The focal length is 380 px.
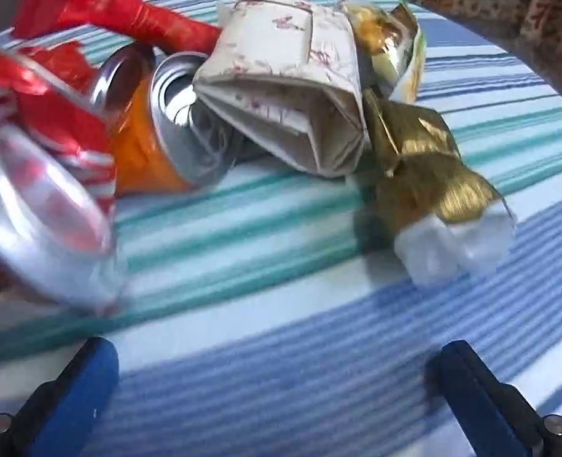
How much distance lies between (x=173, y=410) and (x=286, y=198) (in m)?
0.088

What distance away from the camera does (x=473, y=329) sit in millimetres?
114

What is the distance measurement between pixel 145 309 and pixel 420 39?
0.179m

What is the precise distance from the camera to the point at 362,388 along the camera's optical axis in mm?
104

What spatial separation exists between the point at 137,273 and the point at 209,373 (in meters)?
0.045

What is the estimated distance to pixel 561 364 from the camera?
10.3cm

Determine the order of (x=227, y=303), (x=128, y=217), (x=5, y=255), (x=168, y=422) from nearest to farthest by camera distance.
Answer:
(x=5, y=255) < (x=168, y=422) < (x=227, y=303) < (x=128, y=217)

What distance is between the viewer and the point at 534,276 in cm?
12.6

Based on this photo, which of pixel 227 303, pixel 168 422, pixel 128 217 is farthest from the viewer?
pixel 128 217

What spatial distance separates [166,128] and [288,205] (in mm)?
55

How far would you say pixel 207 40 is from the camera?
6.01 inches

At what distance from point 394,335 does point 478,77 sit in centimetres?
19.9

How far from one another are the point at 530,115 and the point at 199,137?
0.668 feet

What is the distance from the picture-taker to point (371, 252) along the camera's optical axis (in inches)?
5.26

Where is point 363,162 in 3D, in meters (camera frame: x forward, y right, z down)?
(0.161, 0.036, -0.029)

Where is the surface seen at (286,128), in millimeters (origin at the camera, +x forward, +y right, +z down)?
(141, 2, -38)

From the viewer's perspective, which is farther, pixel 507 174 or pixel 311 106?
pixel 507 174

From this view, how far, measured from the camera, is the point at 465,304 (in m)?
0.120

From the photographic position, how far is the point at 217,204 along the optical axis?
14.7 cm

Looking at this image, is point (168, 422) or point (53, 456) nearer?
point (53, 456)

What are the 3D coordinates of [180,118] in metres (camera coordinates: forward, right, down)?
(0.130, -0.036, -0.040)

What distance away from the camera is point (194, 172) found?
134 mm
